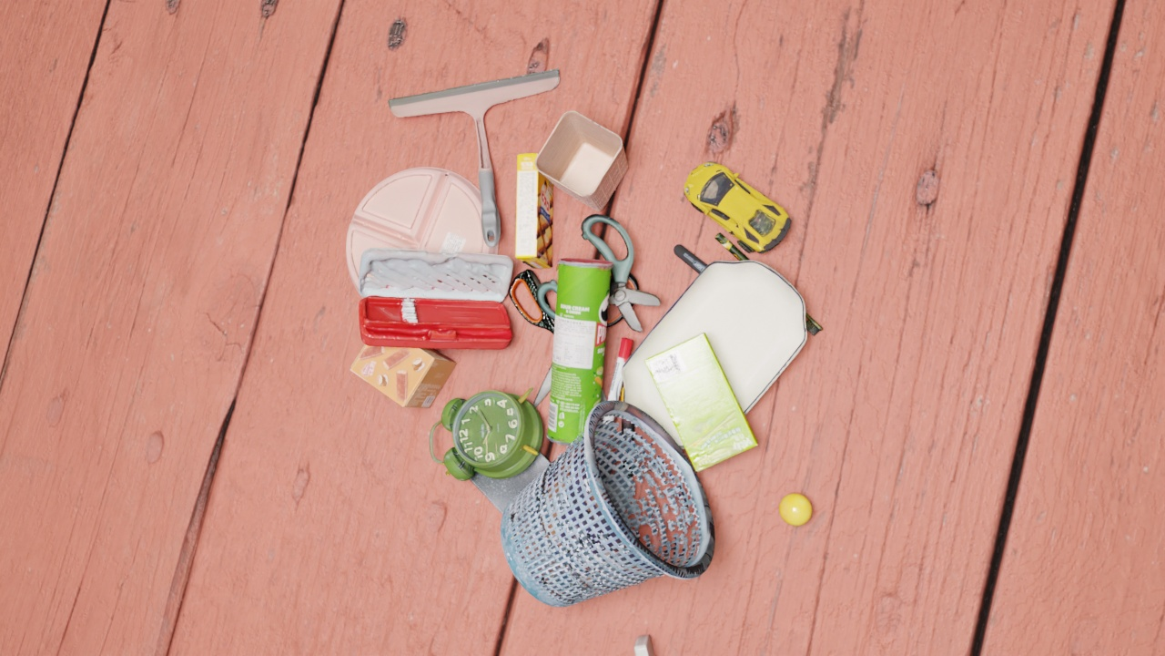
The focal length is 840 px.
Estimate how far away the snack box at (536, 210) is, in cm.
112.5
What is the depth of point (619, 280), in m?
1.10
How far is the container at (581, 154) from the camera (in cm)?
110.6
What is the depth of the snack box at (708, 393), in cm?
105.3
